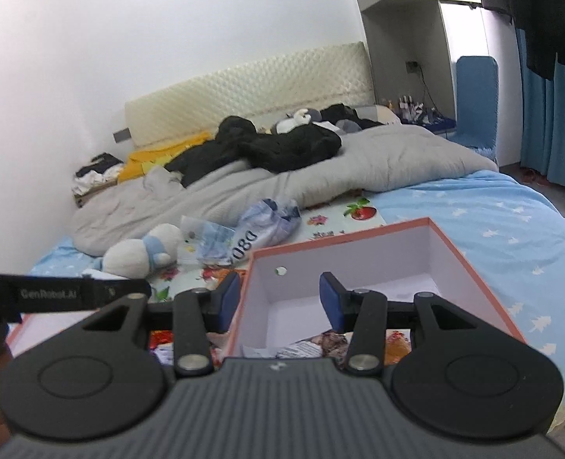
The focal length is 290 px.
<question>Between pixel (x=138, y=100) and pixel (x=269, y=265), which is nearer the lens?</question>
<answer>pixel (x=269, y=265)</answer>
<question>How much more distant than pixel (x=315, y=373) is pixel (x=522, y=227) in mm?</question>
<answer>430mm</answer>
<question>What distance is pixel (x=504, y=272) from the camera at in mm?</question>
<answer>407mm</answer>
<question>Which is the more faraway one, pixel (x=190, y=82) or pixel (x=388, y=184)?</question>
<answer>pixel (x=190, y=82)</answer>
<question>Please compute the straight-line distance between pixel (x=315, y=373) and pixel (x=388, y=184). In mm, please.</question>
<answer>786mm</answer>
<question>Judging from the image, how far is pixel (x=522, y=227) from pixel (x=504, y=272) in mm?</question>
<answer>177mm</answer>
